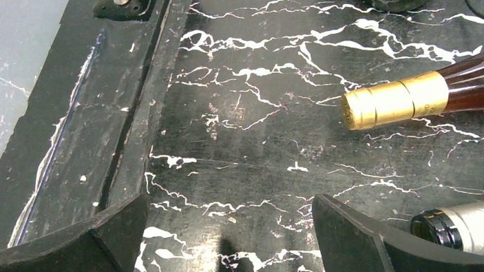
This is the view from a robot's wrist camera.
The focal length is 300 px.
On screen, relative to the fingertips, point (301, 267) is lower.
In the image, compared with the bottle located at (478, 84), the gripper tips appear lower.
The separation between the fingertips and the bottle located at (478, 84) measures 7.2 inches.
